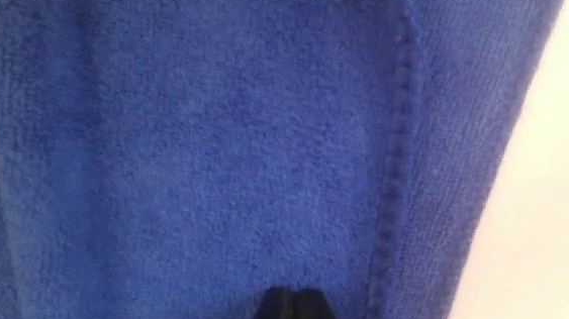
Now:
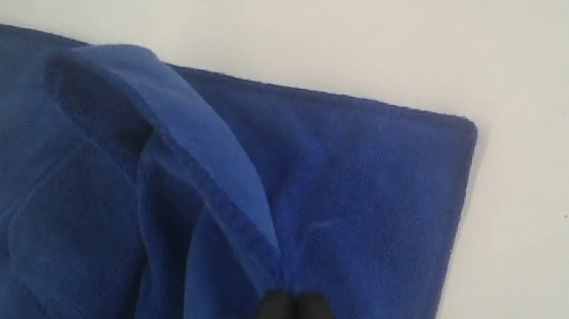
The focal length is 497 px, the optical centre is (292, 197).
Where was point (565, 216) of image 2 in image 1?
out of view
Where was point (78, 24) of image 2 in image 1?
out of view
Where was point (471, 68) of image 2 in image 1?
out of view
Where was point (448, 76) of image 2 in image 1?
out of view
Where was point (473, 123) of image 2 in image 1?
out of view
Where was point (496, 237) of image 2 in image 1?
out of view
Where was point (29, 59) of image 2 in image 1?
out of view
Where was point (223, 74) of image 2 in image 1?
out of view
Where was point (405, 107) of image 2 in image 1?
out of view
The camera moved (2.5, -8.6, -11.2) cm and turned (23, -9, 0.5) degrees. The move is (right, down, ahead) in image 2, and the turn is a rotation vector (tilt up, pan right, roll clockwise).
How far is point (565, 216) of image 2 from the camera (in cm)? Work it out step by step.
In image 1: out of view, so can't triangulate
Depth by eye ≈ 21.0 cm
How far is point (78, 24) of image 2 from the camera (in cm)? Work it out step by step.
In image 1: out of view, so can't triangulate
Depth by eye ≈ 27.1 cm
